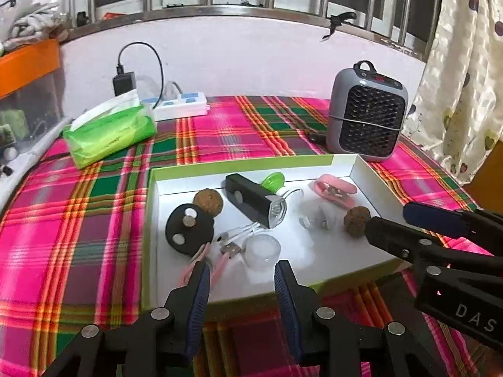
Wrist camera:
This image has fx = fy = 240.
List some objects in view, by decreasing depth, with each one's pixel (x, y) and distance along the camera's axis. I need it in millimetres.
1. white power strip: [187, 105], 394 mm
2. black power adapter: [123, 83], 348 mm
3. green plastic object: [92, 142], 282 mm
4. gray portable heater: [367, 112], 268 mm
5. pink plastic clip: [332, 189], 243 mm
6. green plastic object: [274, 181], 228 mm
7. white shallow box: [331, 261], 195 mm
8. black round disc: [186, 240], 186 mm

